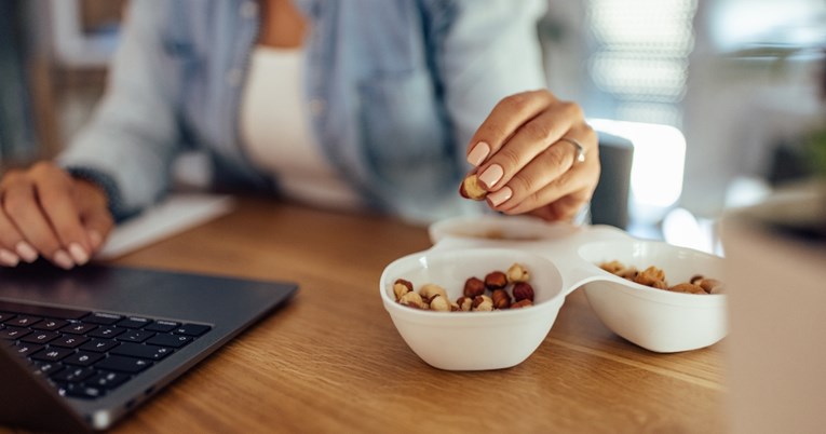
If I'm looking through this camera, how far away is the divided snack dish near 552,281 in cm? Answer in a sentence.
Relative to the camera, the divided snack dish near 552,281 sits at a depth of 55.7 centimetres.
